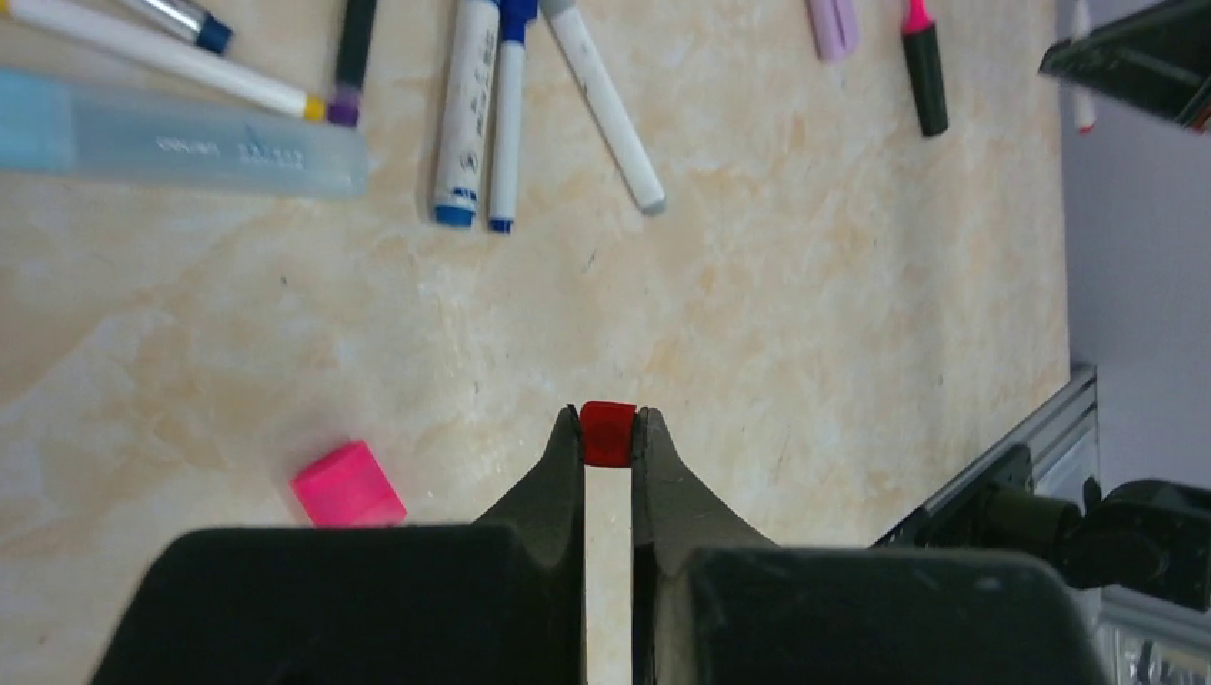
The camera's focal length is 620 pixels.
### Edge to edge, how wide is the red cap at [606, 435]?
It measures about 0.4 in.

### If I'm looking through this camera, how far away is the pink cap at [346, 487]?
Estimated at 7.9 in.

### Distance of the translucent blue barrel at [186, 139] from the lens?
Looks like 6.6 in.

### how far apart the translucent blue barrel at [186, 139] and the red cap at [606, 435]
5.6 in or so.

